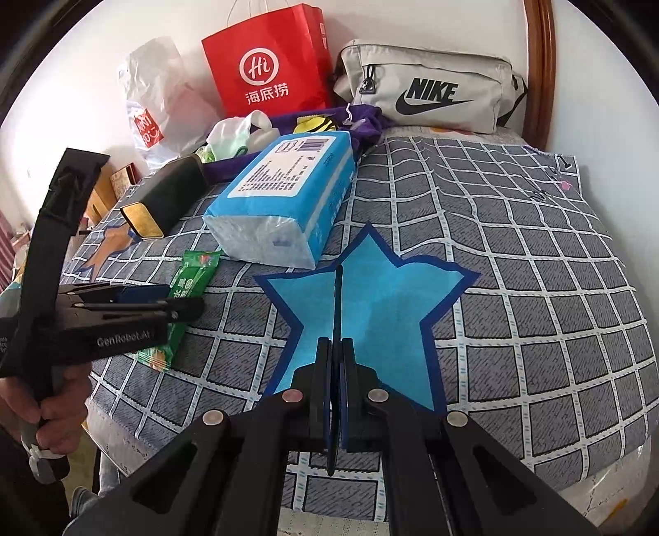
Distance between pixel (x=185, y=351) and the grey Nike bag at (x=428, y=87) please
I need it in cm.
Roughly 50.5 centimeters

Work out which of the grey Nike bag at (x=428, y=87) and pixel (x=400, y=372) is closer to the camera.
Pixel (x=400, y=372)

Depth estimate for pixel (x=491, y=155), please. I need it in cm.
Roughly 29.9 centimeters

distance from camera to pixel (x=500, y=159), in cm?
Roughly 28.6 centimeters

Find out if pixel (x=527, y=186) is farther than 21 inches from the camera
No

